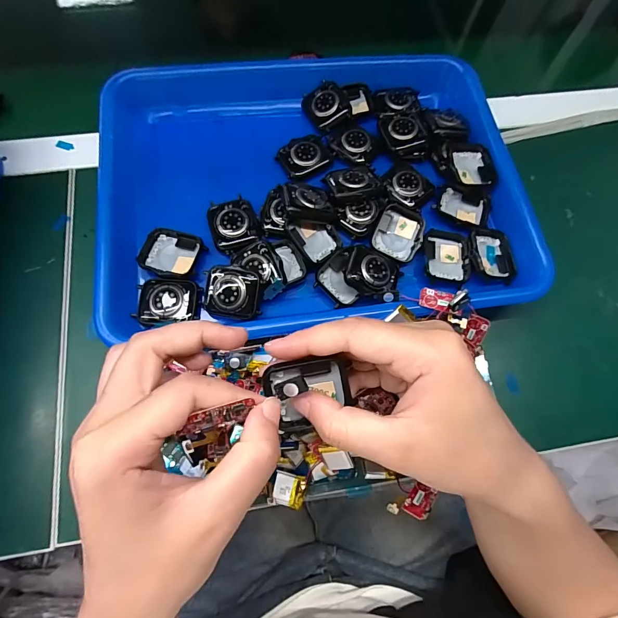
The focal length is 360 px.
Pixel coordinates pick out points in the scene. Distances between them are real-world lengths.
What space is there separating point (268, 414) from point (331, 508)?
27.2cm

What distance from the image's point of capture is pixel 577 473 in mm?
606

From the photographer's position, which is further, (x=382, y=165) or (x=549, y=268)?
(x=382, y=165)

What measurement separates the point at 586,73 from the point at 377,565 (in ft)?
3.81

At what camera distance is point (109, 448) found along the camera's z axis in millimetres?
130

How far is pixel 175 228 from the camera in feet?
0.91

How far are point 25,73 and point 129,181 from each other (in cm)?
143.0

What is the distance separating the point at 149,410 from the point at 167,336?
3.4 cm

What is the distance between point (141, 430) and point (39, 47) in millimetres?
1721

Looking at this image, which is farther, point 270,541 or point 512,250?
point 270,541

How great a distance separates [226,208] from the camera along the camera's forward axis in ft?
0.93

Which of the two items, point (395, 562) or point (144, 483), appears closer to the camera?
point (144, 483)

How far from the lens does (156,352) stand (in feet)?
0.53

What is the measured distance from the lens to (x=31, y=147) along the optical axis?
0.33m

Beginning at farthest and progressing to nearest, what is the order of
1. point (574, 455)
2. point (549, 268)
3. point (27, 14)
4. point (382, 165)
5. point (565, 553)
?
point (27, 14) → point (574, 455) → point (382, 165) → point (549, 268) → point (565, 553)

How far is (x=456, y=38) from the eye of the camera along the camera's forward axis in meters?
1.62

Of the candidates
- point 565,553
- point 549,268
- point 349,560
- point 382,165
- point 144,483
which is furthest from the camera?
point 349,560

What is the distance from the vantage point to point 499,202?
0.30 meters

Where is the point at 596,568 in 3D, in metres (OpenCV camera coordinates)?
(0.180, 0.163, 0.227)

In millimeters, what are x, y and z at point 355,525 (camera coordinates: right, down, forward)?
(47, 218, 365)

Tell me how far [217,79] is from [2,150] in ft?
0.65

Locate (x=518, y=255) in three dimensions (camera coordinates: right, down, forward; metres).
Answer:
(0.166, -0.042, 0.286)

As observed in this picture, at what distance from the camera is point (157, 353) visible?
16.1 cm
